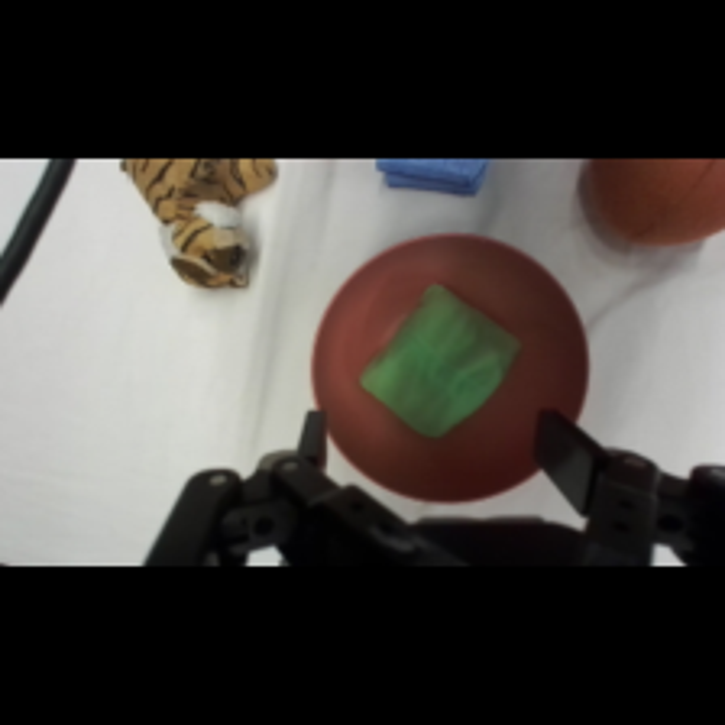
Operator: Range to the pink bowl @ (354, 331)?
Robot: The pink bowl @ (354, 331) appears at a camera distance of 29.1 cm.
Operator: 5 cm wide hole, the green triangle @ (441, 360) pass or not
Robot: no
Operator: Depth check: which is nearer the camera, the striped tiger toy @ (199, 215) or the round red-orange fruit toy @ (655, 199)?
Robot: Between the striped tiger toy @ (199, 215) and the round red-orange fruit toy @ (655, 199), the one more in the foreground is the round red-orange fruit toy.
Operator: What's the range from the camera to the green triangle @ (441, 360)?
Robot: The distance from the camera to the green triangle @ (441, 360) is 29.4 cm.
